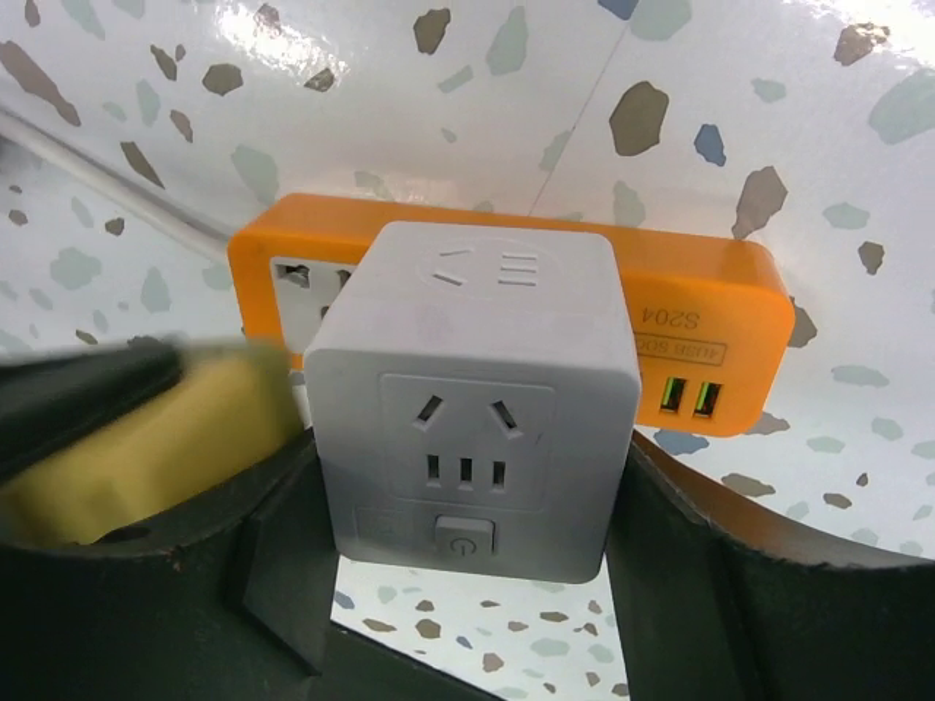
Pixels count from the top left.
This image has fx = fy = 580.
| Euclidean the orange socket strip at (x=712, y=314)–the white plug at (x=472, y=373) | 7.7 centimeters. |
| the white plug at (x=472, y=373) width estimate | 5.7 centimeters. |
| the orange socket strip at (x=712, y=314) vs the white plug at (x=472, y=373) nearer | The white plug. |
